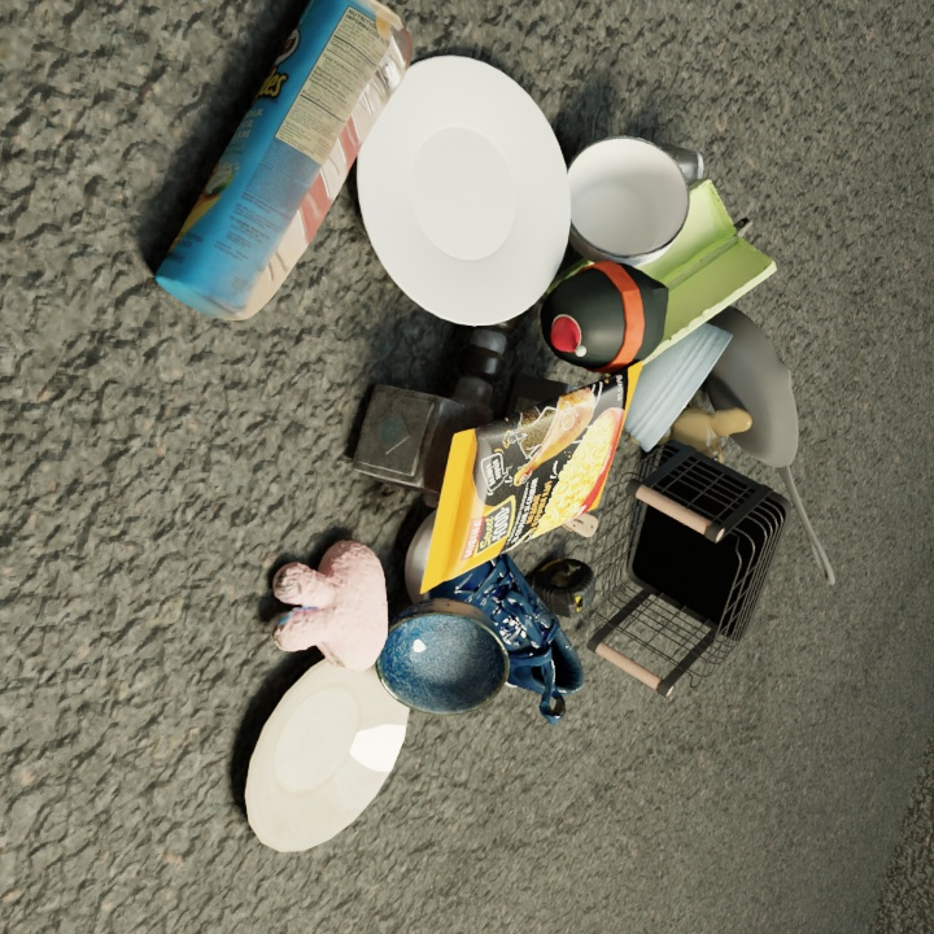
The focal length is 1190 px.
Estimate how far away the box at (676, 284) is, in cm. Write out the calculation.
Edges: (554, 353), (744, 222)
Real size: about 21.6 cm
Size in the image = sqrt((744 - 554)^2 + (353 - 222)^2) = 231 px
Depth = focal length * real size / size in the image = 1190 * 21.6 / 231 = 111.3 cm
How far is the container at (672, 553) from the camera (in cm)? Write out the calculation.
Edges: (729, 466), (627, 673)
Real size: about 24.9 cm
Size in the image = sqrt((729 - 627)^2 + (673 - 466)^2) = 231 px
Depth = focal length * real size / size in the image = 1190 * 24.9 / 231 = 128.3 cm
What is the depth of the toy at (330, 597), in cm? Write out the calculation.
Edges: (348, 539), (348, 670)
Real size: about 10.6 cm
Size in the image = 670 - 539 = 131 px
Depth = focal length * real size / size in the image = 1190 * 10.6 / 131 = 96.3 cm
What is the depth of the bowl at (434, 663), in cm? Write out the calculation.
Edges: (375, 664), (508, 664)
Real size: about 11.5 cm
Size in the image = 508 - 375 = 133 px
Depth = focal length * real size / size in the image = 1190 * 11.5 / 133 = 102.9 cm
